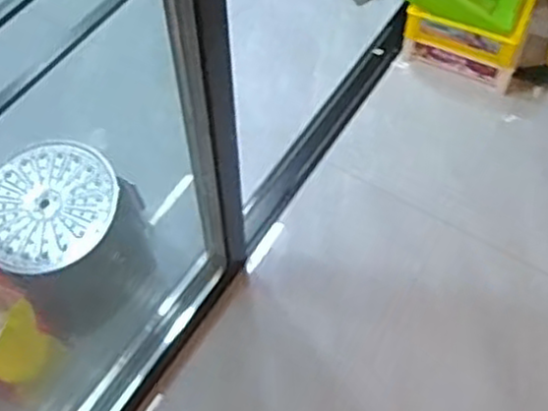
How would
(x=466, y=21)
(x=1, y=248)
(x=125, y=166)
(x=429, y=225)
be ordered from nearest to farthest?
1. (x=1, y=248)
2. (x=429, y=225)
3. (x=466, y=21)
4. (x=125, y=166)

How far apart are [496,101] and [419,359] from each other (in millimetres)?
787

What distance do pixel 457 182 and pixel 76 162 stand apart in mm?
947

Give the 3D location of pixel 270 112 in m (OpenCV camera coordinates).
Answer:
(-0.010, -0.248, 1.935)

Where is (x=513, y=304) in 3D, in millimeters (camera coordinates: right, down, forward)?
(522, 215, 1591)

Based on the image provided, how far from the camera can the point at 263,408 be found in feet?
5.151

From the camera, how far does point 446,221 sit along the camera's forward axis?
5.538 ft

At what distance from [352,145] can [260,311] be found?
0.482m

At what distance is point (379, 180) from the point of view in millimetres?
1739

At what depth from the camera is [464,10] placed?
6.003 ft

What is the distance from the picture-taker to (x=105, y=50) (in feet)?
6.774

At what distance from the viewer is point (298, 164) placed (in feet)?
6.063

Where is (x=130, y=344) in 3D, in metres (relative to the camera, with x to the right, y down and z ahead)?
(-0.291, 0.281, 1.524)

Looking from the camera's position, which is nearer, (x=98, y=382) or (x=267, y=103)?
(x=98, y=382)

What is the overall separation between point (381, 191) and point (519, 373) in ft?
1.622

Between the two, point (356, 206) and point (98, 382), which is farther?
point (356, 206)

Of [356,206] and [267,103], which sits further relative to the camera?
[267,103]

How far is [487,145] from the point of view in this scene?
1.908 metres

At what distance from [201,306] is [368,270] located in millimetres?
392

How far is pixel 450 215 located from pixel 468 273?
0.596 ft

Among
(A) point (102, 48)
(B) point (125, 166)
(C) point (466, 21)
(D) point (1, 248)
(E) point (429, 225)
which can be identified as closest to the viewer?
(D) point (1, 248)

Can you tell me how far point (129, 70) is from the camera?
216.6 cm

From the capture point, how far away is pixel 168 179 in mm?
2464
